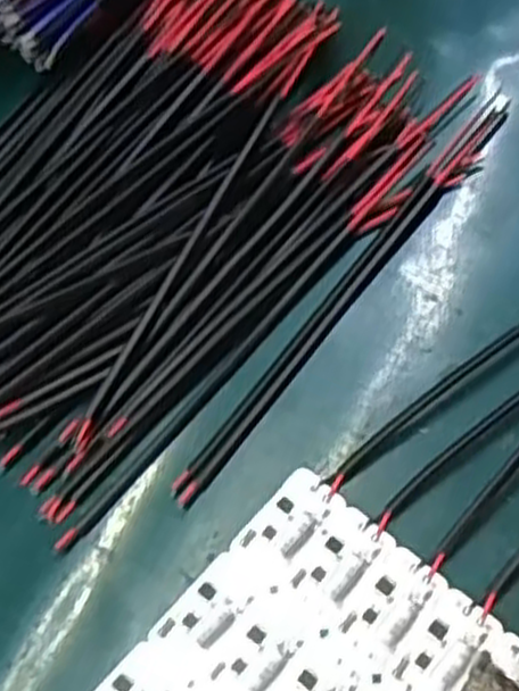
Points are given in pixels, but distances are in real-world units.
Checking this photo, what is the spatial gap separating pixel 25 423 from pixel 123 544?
5.2 centimetres

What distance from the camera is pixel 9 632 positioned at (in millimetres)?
272

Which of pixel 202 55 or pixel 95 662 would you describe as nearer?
pixel 95 662

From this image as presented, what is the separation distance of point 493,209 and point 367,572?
0.142m

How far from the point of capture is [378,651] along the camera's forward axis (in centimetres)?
25.6

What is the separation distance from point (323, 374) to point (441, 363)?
1.55 inches

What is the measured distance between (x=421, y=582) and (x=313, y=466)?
0.050 metres

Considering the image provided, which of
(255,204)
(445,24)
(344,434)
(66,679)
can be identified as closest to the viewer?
(66,679)

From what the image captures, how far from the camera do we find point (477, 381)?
29.4 centimetres

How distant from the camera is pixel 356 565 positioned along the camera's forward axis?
26.4 cm

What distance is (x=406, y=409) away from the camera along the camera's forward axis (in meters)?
0.292

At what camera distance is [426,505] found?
0.276 metres

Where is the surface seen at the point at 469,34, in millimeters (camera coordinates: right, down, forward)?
(84, -124, 363)

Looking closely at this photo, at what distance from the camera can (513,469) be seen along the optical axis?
279 mm

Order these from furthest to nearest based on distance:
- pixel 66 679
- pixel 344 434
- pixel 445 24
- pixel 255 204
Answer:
pixel 445 24
pixel 255 204
pixel 344 434
pixel 66 679

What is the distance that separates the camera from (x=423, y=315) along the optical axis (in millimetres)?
307

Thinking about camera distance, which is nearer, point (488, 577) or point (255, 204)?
point (488, 577)

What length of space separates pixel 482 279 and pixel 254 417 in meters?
0.093

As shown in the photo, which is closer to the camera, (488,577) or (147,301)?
(488,577)

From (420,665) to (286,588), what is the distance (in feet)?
0.149

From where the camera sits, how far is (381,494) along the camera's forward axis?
0.279 meters

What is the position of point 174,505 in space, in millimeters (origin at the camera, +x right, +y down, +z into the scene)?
(-26, 51, 286)

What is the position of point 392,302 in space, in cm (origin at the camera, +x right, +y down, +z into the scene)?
(4.6, -1.5, 31.2)
